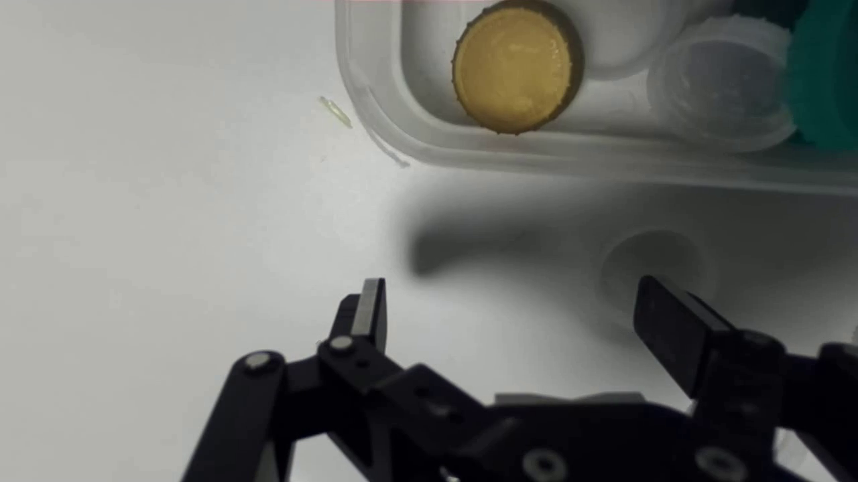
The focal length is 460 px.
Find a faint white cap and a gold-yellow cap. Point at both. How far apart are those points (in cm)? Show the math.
Faint white cap: at (653, 257), depth ≈ 16.6 cm
Gold-yellow cap: at (513, 69), depth ≈ 13.7 cm
Gap in the image plane ≈ 8.0 cm
Depth gap = 16.6 - 13.7 = 2.9 cm
Total distance = √(gap in the image plane² + depth gap²) = √(8.0² + 2.9²) = 8.5 cm
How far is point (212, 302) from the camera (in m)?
0.201
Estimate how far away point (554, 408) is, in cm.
8.8
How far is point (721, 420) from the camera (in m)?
0.083
